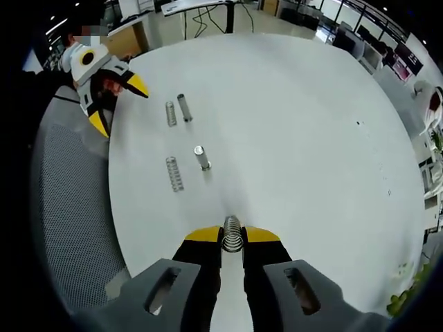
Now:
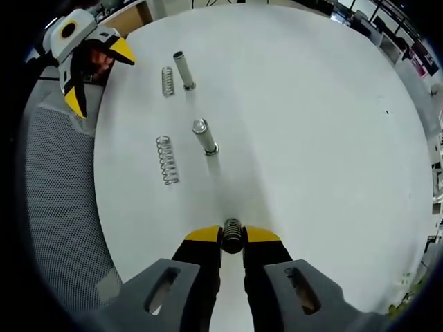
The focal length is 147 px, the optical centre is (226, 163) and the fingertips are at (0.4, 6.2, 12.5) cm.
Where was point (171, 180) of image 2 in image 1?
[178, 188]
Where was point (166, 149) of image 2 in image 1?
[173, 166]
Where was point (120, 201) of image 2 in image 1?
[134, 206]
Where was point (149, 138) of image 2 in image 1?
[159, 157]
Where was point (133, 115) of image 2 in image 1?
[144, 138]
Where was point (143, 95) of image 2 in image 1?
[151, 120]
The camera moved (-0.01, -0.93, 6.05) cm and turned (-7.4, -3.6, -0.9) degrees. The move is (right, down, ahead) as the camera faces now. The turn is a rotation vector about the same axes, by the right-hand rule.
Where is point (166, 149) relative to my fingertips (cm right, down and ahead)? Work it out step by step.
Match in image 1: (173, 166)
Lens distortion: small
Corrected for the turn = (173, 166) rotated by (7.4, 3.6, 0.9) degrees = (183, 146)
Disparity in x = 183 - 166 = 17 px
Pixels from centre = 183 - 226 = -43 px
Depth = (focal length * move right - pixels from centre * move ahead) / disparity = (147 * (-0.01) - (-43) * 6.05) / 17 = (-1.47 - (-260.15)) / 17 = 258.68 / 17 = 15.2 cm
Right of the camera ~ -6.7 cm
Down from the camera ~ -1.6 cm
Offset = (right, down, depth) - fingertips = (-6.7, -1.6, 15.2) - (0.4, 6.2, 12.5) = (-7.1, -7.8, 2.7) cm
Between the fingers? no
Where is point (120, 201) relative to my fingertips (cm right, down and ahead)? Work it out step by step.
Match in image 1: (134, 206)
Lens distortion: too large to triangulate
Depth by eye ~ 14.3 cm
Right of the camera ~ -13.3 cm
Down from the camera ~ 4.7 cm
Offset = (right, down, depth) - fingertips = (-13.3, 4.7, 14.3) - (0.4, 6.2, 12.5) = (-13.7, -1.5, 1.8) cm
Between the fingers? no
